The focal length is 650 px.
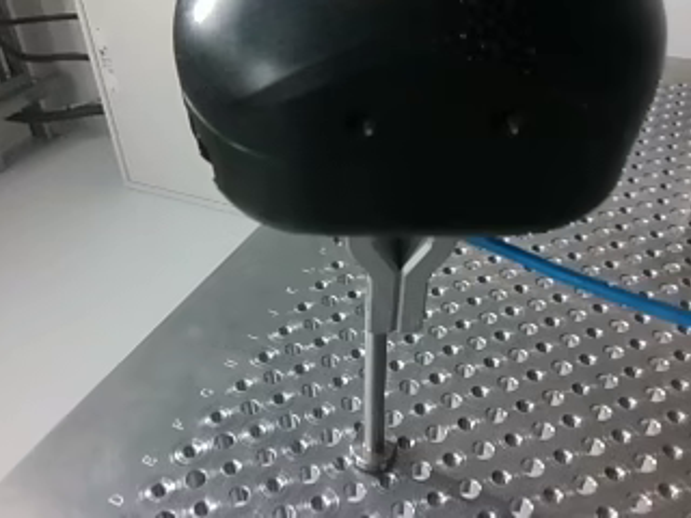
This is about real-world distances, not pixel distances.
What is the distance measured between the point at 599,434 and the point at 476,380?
56 mm

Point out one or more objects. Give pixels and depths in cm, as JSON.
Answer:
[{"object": "post", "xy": [374, 398], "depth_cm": 24.2}]

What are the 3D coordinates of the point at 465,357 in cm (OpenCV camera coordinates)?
(5.7, 4.7, 31.3)

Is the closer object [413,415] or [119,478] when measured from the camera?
[119,478]

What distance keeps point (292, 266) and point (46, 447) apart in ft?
0.514

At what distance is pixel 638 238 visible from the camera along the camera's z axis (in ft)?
1.278

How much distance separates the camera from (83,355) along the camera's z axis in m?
1.305

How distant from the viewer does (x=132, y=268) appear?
4.987 ft

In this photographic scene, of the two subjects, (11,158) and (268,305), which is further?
(11,158)

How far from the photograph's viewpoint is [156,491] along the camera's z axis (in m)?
0.257

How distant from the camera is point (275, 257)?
0.381 meters

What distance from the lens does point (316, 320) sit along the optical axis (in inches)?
13.26

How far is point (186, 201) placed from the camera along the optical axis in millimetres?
1737

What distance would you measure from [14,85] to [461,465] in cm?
197.1

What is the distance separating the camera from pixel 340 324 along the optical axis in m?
0.333

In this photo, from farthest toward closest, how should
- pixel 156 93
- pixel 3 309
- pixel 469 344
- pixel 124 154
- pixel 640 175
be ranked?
pixel 124 154 → pixel 156 93 → pixel 3 309 → pixel 640 175 → pixel 469 344

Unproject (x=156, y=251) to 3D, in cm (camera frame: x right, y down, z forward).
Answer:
(-45.1, -1.8, 156.7)

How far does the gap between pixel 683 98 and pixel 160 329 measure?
1.502 feet
